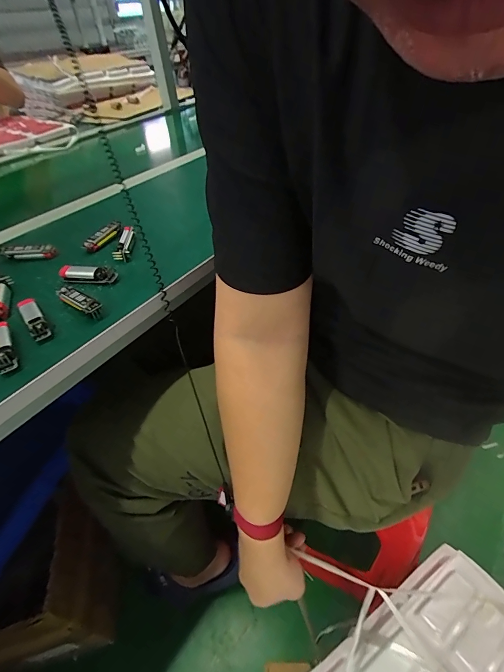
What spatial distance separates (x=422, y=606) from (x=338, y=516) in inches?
7.68

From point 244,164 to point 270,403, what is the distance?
0.202m

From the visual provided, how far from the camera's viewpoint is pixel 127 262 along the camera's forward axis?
17.46 inches

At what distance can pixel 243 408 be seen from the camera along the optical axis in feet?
1.062

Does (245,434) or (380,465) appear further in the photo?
(380,465)

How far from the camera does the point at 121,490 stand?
45.4 cm

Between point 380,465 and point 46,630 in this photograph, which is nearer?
point 380,465

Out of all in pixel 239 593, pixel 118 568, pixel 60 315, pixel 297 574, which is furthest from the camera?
pixel 239 593

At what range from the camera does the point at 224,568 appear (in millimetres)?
738

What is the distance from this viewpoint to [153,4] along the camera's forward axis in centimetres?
104.2

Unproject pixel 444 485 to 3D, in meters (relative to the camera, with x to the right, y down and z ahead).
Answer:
(0.226, 0.175, 0.406)

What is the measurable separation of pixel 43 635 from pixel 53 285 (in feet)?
2.009

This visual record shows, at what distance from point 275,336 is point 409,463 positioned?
21.4 centimetres

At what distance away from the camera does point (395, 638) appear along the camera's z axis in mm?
444

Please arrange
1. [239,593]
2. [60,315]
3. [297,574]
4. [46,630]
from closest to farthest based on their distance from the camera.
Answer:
[60,315] → [297,574] → [46,630] → [239,593]

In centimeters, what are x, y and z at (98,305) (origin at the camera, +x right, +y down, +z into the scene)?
(-15.9, -3.2, 35.9)

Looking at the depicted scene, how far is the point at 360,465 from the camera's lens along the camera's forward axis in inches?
15.57

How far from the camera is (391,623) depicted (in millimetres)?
470

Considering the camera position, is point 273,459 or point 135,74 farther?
point 135,74

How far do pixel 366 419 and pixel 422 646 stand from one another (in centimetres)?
31.0

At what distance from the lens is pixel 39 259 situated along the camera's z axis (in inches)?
18.23

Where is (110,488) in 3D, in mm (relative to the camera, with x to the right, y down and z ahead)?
(-183, 197, 446)

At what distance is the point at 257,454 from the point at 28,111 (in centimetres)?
156.0
